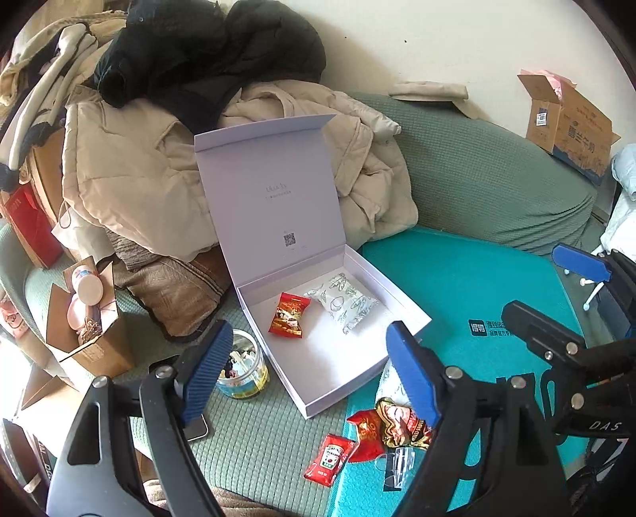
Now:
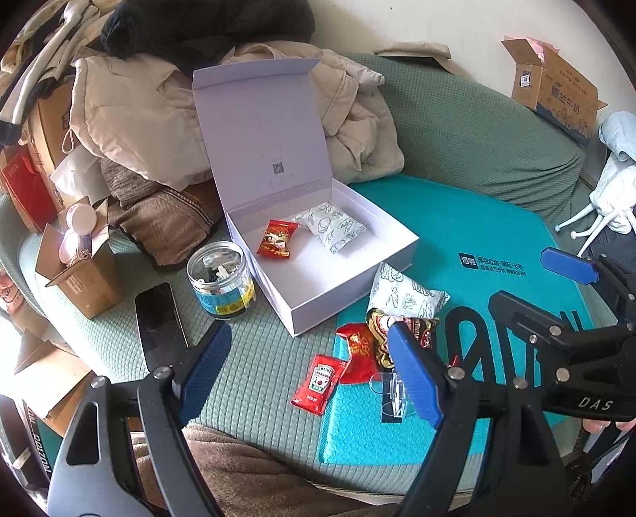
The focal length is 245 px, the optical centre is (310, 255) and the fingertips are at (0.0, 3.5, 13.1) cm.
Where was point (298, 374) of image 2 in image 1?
[310, 452]
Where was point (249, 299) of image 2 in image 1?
[263, 384]
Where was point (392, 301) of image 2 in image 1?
[401, 390]
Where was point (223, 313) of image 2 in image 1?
[239, 397]
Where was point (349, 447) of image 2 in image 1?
[354, 511]
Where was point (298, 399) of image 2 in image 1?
[310, 473]
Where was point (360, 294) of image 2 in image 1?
[370, 377]
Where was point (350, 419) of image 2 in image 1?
[356, 490]
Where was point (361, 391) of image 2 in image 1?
[367, 467]
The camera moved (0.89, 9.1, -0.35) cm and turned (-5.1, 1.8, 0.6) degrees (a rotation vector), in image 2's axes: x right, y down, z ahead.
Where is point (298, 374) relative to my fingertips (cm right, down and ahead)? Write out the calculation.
Same point in image 1: (310, 452)
Lens distortion: too large to triangulate
Depth by eye ≈ 26.5 cm
Right of the camera ≈ -1.4 cm
Down from the camera ≈ 14.0 cm
From the fingertips = (right, down, depth) - fingertips = (-1.4, 14.0, 26.5) - (0.0, 3.5, 13.1) = (-1.4, 10.5, 13.4) cm
Between the fingers? no
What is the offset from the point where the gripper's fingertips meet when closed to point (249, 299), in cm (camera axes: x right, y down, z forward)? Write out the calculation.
Same point in image 1: (263, 384)
Lens distortion: too large to triangulate
Depth by eye ≈ 31.0 cm
Right of the camera ≈ -8.0 cm
Down from the camera ≈ 5.8 cm
From the fingertips = (right, down, depth) - fingertips = (-8.0, 5.8, 31.0) - (0.0, 3.5, 13.1) = (-8.0, 2.3, 17.9) cm
Between the fingers? no
